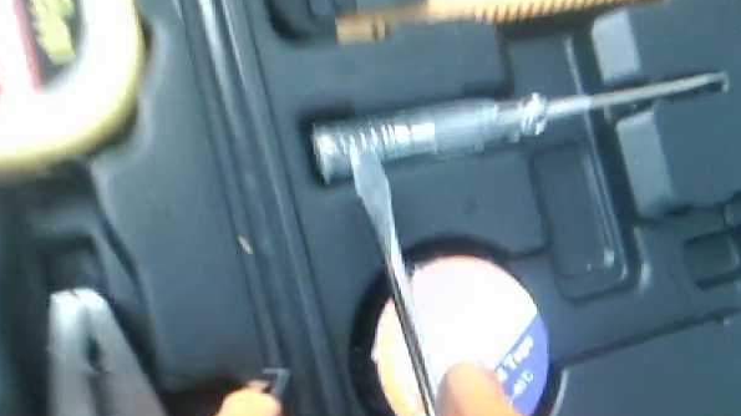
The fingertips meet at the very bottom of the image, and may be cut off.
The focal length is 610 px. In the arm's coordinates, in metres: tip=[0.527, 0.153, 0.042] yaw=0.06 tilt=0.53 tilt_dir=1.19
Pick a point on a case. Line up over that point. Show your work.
Case: pixel (674, 374)
Where the gripper would land: (337, 394)
Error right in the image ≈ 0.099 m
Error up in the image ≈ 0.005 m
Image right, in the arm's axes = (cos(yaw), sin(yaw)) = (cos(0.06), sin(0.06)) = (0.998, 0.060)
Image up, in the arm's axes = (-sin(yaw), cos(yaw)) = (-0.060, 0.998)
Move = error right × image right + error up × image up = 0.099 × (0.998, 0.060) + 0.005 × (-0.060, 0.998) = (0.099, 0.011) m
New position = tip + move = (0.527, 0.153) + (0.099, 0.011) = (0.626, 0.164) m
Distance to move = √(0.099² + 0.011²) = 0.100 m
Lined up to begin with (within 0.02 m)? 0.100 ≥ 0.02, so no
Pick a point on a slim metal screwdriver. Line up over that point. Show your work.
Slim metal screwdriver: pixel (450, 130)
Where the gripper would land: (337, 394)
Error right in the image ≈ 0.029 m
Error up in the image ≈ 0.069 m
Image right, in the arm's axes = (cos(yaw), sin(yaw)) = (cos(0.06), sin(0.06)) = (0.998, 0.060)
Image up, in the arm's axes = (-sin(yaw), cos(yaw)) = (-0.060, 0.998)
Move = error right × image right + error up × image up = 0.029 × (0.998, 0.060) + 0.069 × (-0.060, 0.998) = (0.025, 0.071) m
New position = tip + move = (0.527, 0.153) + (0.025, 0.071) = (0.552, 0.224) m
Distance to move = √(0.025² + 0.071²) = 0.075 m
Lined up to begin with (within 0.02 m)? 0.075 ≥ 0.02, so no
